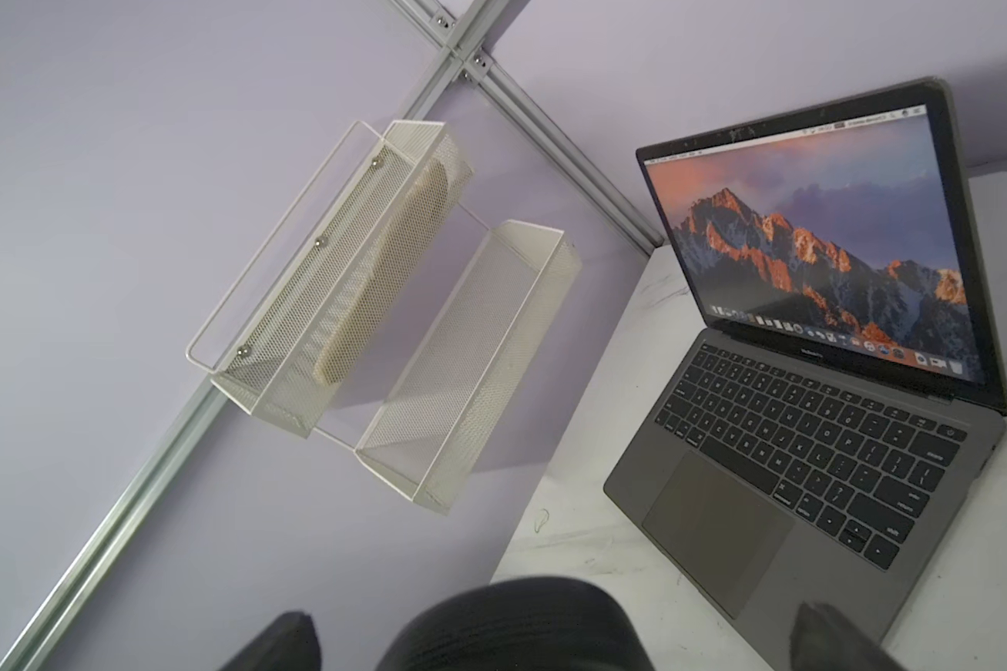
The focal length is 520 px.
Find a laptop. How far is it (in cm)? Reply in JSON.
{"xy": [807, 455], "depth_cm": 41.9}
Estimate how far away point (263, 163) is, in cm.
59.4
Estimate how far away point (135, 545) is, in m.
0.542
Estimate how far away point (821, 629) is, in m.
0.087
